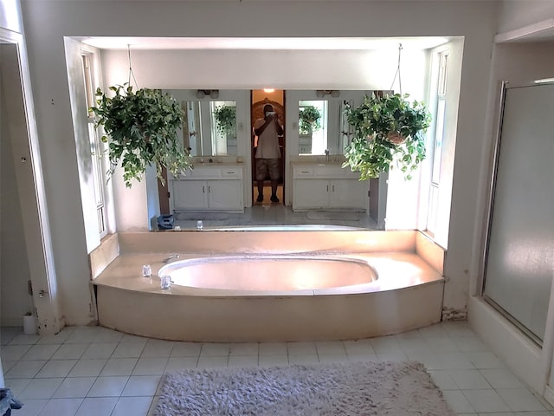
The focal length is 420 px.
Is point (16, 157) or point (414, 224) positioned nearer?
point (16, 157)

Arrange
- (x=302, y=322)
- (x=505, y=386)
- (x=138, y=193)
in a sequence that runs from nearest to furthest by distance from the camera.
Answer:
(x=505, y=386), (x=302, y=322), (x=138, y=193)

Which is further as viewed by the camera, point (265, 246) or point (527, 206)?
point (265, 246)

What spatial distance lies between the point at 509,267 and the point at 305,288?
4.80 feet

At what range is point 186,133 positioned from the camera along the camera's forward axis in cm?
337

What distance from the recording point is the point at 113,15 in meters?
2.63

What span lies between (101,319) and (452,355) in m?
2.37

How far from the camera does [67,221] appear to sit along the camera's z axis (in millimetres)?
2871

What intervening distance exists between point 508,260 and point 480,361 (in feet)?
2.11

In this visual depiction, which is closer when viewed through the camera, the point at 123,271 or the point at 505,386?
the point at 505,386

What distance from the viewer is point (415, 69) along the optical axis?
3.22 metres

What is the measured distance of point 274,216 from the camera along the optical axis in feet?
11.6

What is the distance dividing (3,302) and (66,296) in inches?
18.5

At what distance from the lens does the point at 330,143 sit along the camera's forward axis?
135 inches

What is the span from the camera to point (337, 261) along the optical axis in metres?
3.32

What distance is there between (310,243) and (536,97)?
1847mm

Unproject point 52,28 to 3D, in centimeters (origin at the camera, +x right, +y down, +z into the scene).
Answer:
(-139, -111, 262)

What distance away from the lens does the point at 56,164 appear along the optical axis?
9.15 ft

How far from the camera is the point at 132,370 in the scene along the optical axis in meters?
2.51

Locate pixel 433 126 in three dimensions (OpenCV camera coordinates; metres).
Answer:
(1.17, -0.61, 3.17)

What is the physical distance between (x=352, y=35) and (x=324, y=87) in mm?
621

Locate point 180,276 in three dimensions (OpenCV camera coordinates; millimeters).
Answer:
(-743, 530, 3254)

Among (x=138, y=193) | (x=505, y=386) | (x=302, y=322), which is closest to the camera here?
(x=505, y=386)
